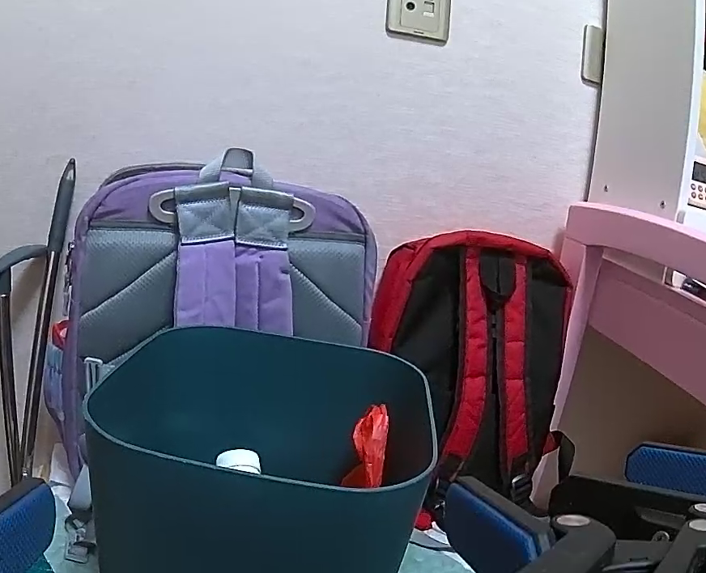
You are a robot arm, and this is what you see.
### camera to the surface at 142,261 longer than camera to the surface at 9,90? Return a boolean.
false

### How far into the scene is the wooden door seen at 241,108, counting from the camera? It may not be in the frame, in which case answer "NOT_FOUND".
NOT_FOUND

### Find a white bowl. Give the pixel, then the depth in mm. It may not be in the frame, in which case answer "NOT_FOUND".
NOT_FOUND

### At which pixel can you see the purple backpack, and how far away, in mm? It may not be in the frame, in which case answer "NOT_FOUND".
226,269, 556 millimeters

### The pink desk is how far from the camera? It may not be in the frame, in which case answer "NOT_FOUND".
622 millimeters

